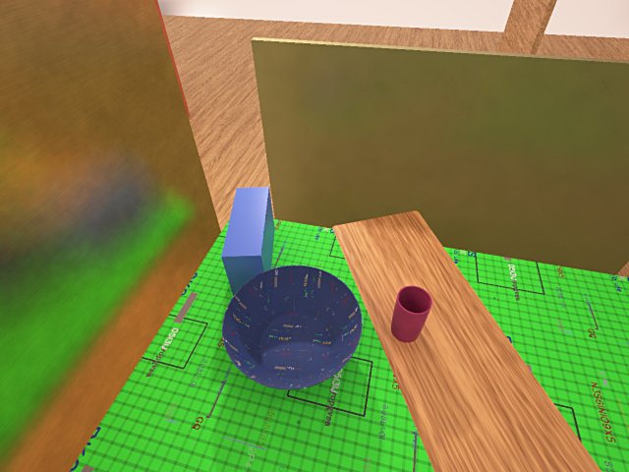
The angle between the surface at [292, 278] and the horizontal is 64°.
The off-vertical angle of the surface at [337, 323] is 36°.
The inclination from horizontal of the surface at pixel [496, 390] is 0°.
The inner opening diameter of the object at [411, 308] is 53mm.
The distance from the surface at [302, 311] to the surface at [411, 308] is 204mm.
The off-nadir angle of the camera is 45°.
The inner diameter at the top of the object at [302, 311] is 224mm.
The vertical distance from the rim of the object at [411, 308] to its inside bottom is 91mm.
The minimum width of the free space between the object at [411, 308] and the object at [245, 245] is 244mm.
